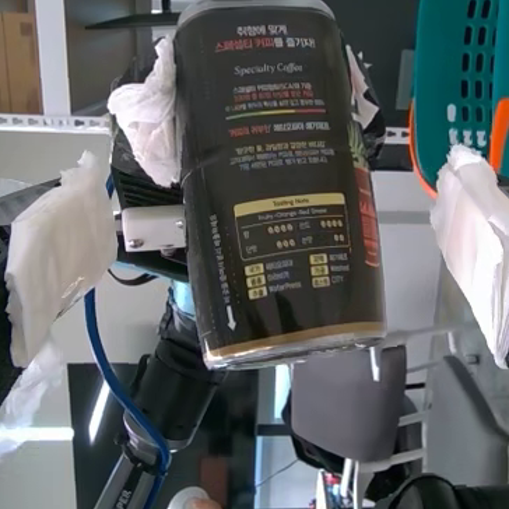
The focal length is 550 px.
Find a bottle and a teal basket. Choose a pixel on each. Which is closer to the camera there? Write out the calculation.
Bottle: pixel (277, 190), depth ≈ 17.0 cm
Teal basket: pixel (485, 28), depth ≈ 70.0 cm
Depths: 17.0 < 70.0
Answer: bottle
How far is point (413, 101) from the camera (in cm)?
73.3
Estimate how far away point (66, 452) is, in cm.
280.6
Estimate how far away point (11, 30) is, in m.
1.067
